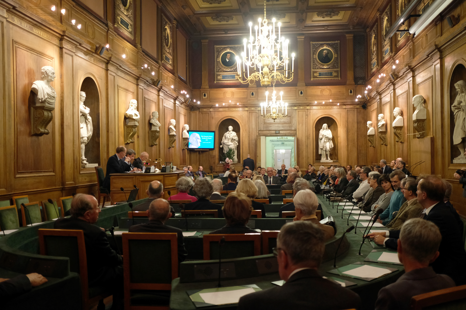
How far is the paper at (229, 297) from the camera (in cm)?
232.3
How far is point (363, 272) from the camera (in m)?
2.798
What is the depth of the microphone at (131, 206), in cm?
454.3
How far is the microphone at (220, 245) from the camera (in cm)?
246.9
